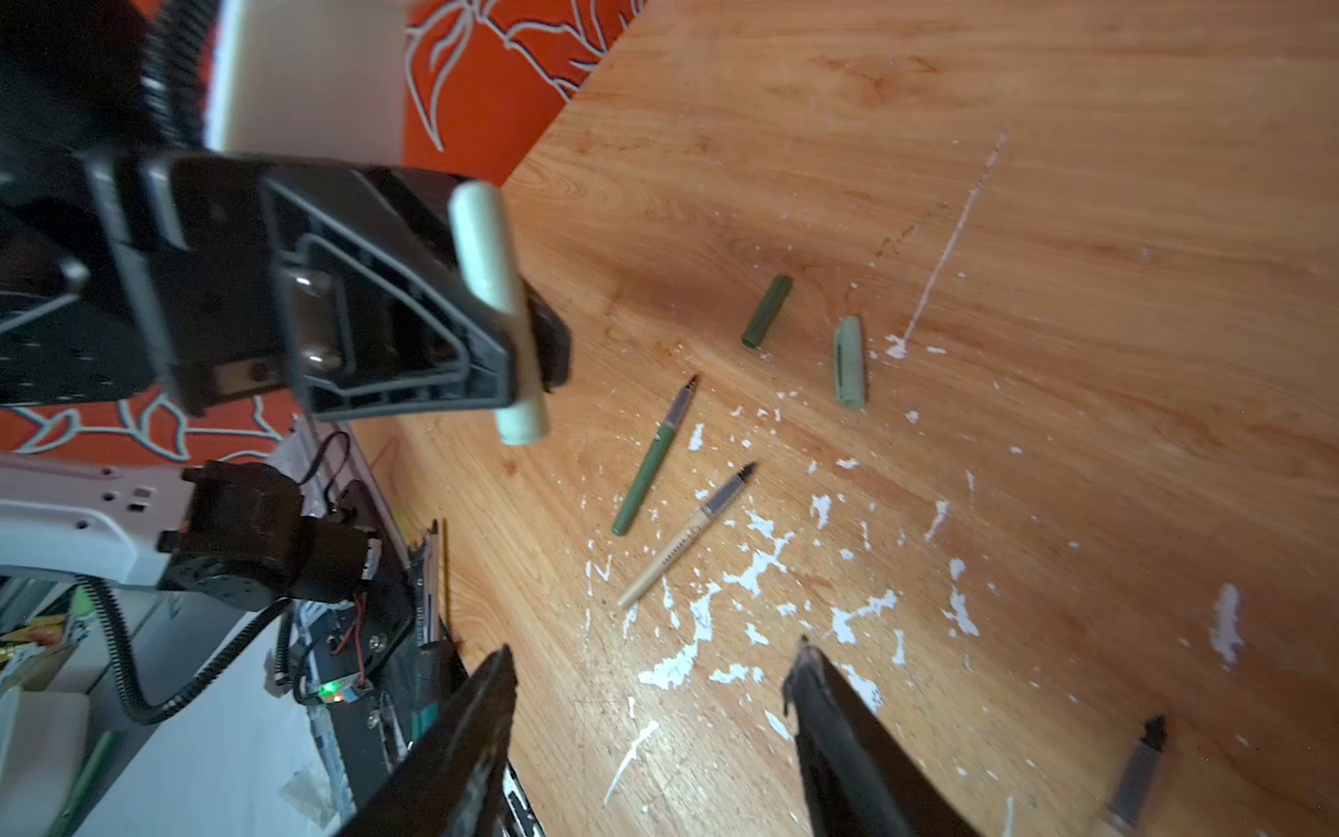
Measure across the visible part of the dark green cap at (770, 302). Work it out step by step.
Real span ≈ 5.8 cm
Edges: (748, 346), (785, 275)
Span in the image = √((785 - 748)² + (346 - 275)²) = 80 px
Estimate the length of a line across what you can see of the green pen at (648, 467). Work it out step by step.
Real span ≈ 12.4 cm
Edges: (615, 534), (695, 374)
Span in the image = √((695 - 615)² + (534 - 374)²) = 179 px
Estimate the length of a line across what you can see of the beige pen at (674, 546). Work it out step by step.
Real span ≈ 12.2 cm
Edges: (620, 605), (754, 462)
Span in the image = √((754 - 620)² + (605 - 462)²) = 196 px
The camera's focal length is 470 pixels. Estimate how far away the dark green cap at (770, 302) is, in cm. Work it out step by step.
Depth = focal length · real span / span in the image = 470 · 5.8 / 80 = 34.1 cm
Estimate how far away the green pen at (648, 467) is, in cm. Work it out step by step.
Depth = focal length · real span / span in the image = 470 · 12.4 / 179 = 32.6 cm
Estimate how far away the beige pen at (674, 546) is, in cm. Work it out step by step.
Depth = focal length · real span / span in the image = 470 · 12.2 / 196 = 29.3 cm
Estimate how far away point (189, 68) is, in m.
0.134
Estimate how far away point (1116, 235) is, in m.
0.265
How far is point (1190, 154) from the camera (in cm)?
26.5
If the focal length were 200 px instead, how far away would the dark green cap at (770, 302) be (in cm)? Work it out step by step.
Depth = focal length · real span / span in the image = 200 · 5.8 / 80 = 14.5 cm
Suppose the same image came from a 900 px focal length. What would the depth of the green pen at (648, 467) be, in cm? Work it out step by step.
Depth = focal length · real span / span in the image = 900 · 12.4 / 179 = 62.3 cm
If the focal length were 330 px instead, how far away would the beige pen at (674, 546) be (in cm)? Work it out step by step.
Depth = focal length · real span / span in the image = 330 · 12.2 / 196 = 20.5 cm
